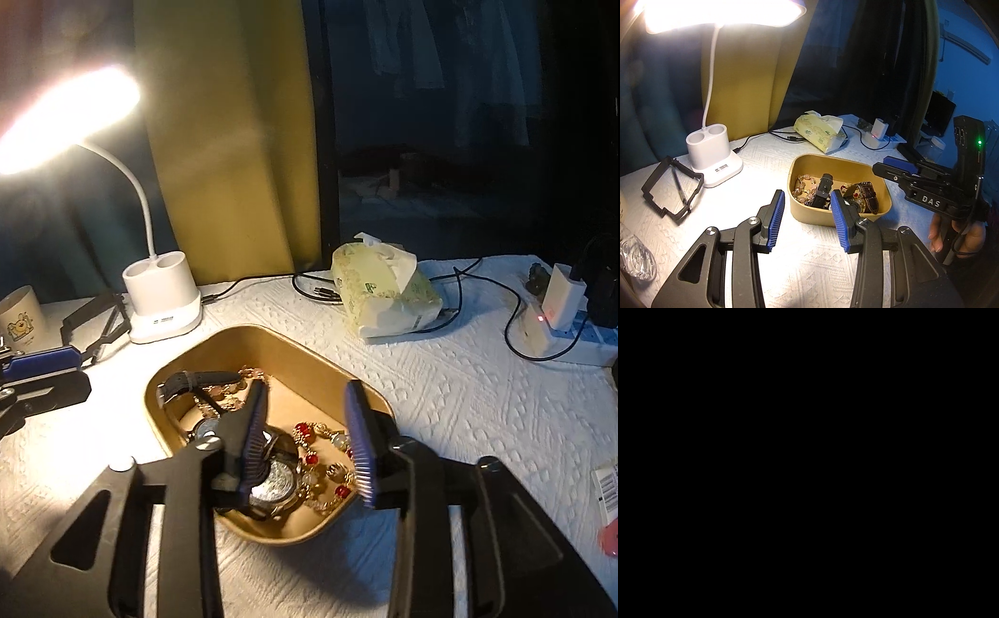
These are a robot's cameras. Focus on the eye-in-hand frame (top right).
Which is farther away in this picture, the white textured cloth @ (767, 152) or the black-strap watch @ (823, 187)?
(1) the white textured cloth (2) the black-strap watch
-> 1
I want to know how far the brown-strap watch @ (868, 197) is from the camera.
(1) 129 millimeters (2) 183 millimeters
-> 2
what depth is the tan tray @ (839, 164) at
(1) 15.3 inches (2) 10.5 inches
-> 2
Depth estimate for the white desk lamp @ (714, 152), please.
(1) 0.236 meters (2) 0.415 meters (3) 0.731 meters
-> 1
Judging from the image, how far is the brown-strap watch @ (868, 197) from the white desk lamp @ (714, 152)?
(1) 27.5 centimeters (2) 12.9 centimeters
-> 1
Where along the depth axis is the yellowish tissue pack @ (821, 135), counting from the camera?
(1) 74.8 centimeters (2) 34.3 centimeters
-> 2
